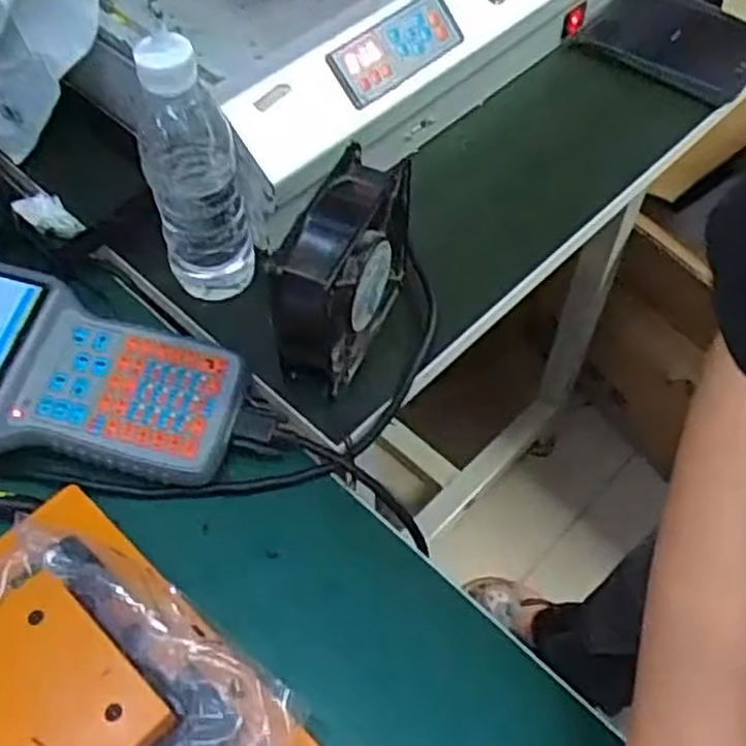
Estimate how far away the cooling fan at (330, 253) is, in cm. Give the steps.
Endpoints: (409, 159), (291, 376)
Physical size ≈ 15.9 cm
Size in pixels = √((409 − 291)² + (376 − 159)²) = 247 px
Focal length ≈ 800 px
Depth = focal length × physical size ÷ size in pixels = 800 × 15.9 ÷ 247 = 51.5 cm
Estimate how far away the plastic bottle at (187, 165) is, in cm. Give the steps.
Endpoints: (164, 30), (215, 301)
Physical size ≈ 17.6 cm
Size in pixels = √((215 − 164)² + (301 − 30)²) = 276 px
Depth = focal length × physical size ÷ size in pixels = 800 × 17.6 ÷ 276 = 51.0 cm
